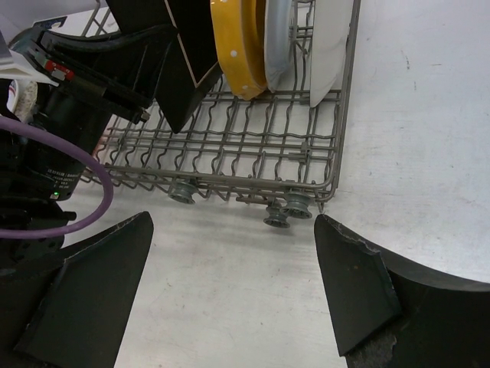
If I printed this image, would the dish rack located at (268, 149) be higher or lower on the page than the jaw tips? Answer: higher
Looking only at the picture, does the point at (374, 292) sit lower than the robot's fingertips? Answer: yes
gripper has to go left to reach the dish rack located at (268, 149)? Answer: no
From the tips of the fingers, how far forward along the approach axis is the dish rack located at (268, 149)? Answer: 20.6 cm
